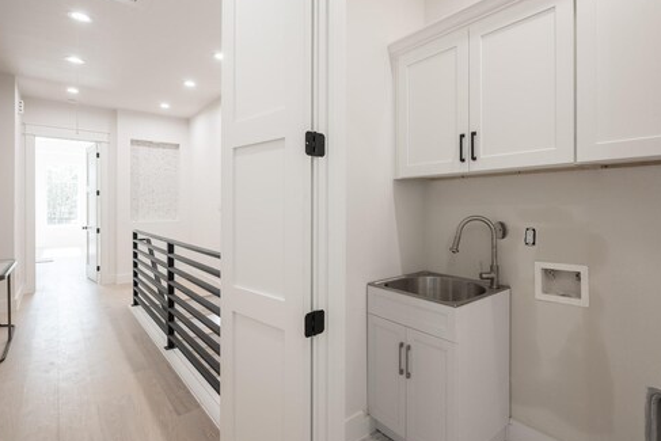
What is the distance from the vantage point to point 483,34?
1.67 m

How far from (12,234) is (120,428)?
3687 millimetres

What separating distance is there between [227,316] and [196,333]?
1045 mm

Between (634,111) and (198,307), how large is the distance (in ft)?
14.2

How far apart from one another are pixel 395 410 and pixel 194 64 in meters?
4.00

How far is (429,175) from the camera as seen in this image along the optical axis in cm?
200

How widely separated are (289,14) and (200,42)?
9.29 ft

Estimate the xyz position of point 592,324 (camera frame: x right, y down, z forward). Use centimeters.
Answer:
(123, 49, 158)

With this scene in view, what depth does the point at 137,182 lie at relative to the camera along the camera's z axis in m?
6.37

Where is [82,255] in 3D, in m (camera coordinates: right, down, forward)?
(-6.00, 0.83, 9.73)

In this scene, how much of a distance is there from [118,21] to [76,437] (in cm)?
309

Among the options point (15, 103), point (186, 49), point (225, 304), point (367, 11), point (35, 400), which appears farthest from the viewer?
point (15, 103)

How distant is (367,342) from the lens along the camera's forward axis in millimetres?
2130

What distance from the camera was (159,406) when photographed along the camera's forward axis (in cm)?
243

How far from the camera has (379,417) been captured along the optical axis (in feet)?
6.75

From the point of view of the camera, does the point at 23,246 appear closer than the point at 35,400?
No

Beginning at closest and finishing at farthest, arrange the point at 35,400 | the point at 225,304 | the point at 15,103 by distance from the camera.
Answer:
the point at 225,304
the point at 35,400
the point at 15,103

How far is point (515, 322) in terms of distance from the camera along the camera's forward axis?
6.17 ft

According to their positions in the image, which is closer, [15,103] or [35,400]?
[35,400]

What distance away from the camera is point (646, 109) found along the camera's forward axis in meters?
1.18

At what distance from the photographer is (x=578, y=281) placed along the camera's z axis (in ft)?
5.35

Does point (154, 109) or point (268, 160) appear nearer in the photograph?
point (268, 160)

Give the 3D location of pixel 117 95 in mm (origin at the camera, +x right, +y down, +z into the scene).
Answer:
(-2950, -1773, 5419)
